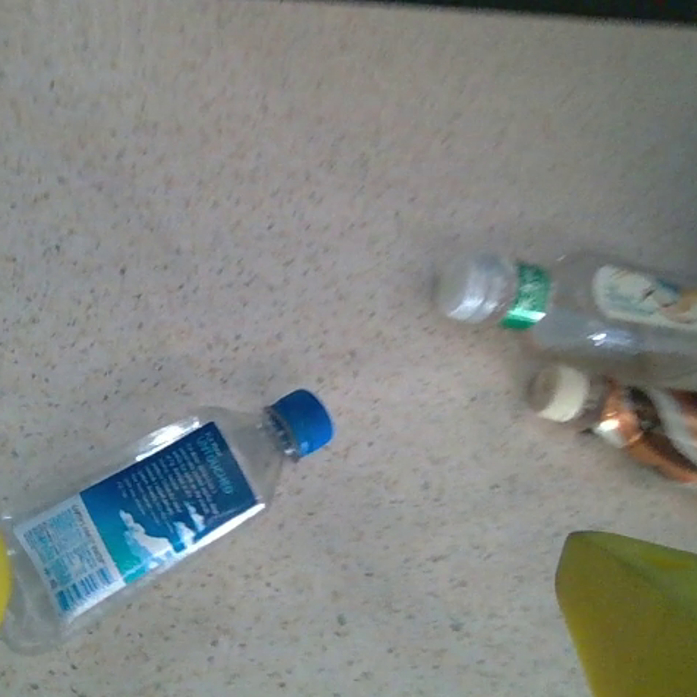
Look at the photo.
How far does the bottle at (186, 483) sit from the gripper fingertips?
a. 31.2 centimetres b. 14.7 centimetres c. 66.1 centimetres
b. 14.7 centimetres
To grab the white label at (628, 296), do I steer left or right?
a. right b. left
a. right
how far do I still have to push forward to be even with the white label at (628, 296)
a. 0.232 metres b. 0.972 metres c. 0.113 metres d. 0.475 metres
a. 0.232 metres
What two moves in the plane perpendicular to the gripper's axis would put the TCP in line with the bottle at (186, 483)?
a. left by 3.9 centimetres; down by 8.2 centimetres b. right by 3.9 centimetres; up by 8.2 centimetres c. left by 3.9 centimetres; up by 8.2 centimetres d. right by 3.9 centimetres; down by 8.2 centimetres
a. left by 3.9 centimetres; down by 8.2 centimetres
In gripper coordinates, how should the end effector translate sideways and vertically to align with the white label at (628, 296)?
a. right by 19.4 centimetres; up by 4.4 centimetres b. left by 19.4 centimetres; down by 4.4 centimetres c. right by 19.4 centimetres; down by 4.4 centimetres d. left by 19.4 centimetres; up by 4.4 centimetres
c. right by 19.4 centimetres; down by 4.4 centimetres
